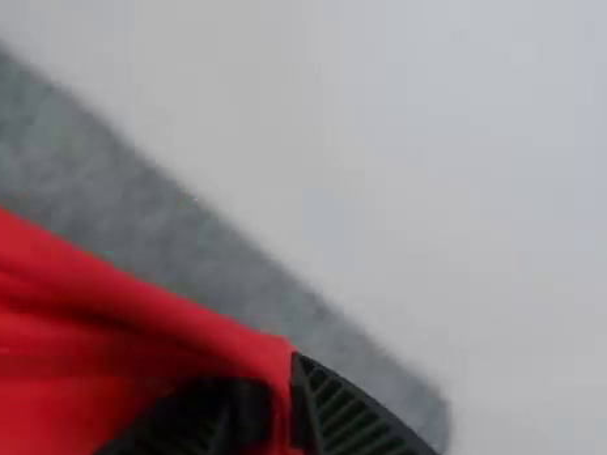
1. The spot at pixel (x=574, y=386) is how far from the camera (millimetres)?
Depth: 513 mm.
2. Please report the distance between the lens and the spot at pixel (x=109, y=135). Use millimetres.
Maybe 375 mm.
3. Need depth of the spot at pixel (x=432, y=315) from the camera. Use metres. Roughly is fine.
I'd say 0.50 m.
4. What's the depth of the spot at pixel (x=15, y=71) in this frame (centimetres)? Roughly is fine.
Approximately 34 cm.
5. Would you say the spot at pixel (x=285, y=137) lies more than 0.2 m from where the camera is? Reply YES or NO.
YES
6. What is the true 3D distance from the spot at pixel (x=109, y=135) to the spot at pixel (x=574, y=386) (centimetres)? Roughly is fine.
Straight line: 43 cm.
